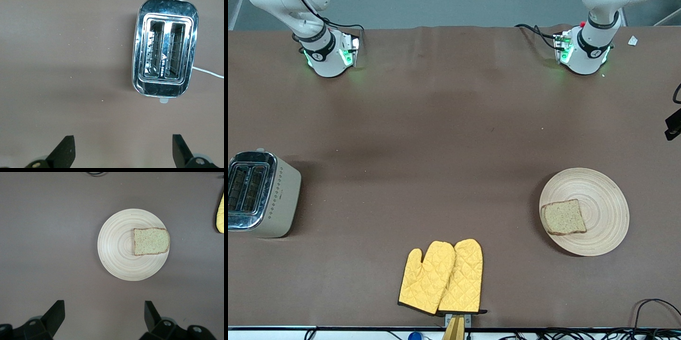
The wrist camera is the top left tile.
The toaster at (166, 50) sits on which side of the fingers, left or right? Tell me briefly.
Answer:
Looks like right.
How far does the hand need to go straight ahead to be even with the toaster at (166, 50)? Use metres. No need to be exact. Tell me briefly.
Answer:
Something like 0.27 m.
